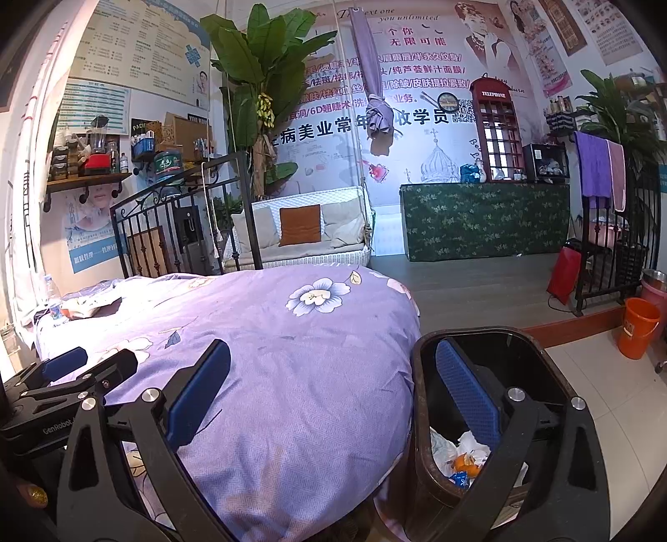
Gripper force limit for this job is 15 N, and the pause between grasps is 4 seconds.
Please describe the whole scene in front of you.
Your gripper jaws with blue pads reach in over a bed with a purple floral cover and an open dark bin holding some trash. Behind them are black metal railings, a white sofa with cushions, a tall leafy plant and a counter draped in camouflage cloth. Posters with Chinese text cover much of the walls, and an orange bucket stands on the tiled floor at the right.
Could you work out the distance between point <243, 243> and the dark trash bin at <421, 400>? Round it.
206 cm.
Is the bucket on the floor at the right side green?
No, the bucket on the floor there is orange.
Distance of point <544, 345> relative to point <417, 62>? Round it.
302 cm.
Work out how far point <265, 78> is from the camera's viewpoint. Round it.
193 cm.
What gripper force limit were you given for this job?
15 N
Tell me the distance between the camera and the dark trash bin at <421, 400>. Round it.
25 cm.
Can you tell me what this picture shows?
It shows a room with a bed under a purple floral cover, a dark bin beside it, and a white sofa and large posters in the background, with gripper jaws in the foreground.
